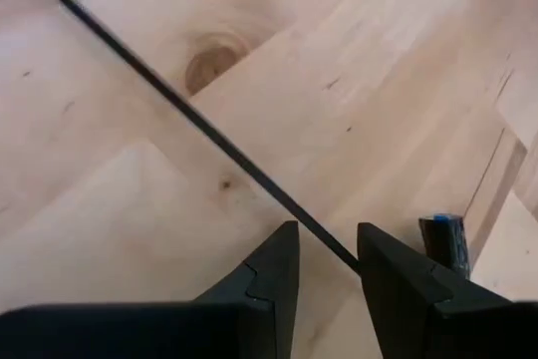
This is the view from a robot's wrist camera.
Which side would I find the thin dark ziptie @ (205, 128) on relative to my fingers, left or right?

Left, judging by the image.

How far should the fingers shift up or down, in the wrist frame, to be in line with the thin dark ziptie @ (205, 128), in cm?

Offset is 3.6 cm up.

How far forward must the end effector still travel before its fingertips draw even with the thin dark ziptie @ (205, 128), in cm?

1.0 cm more.

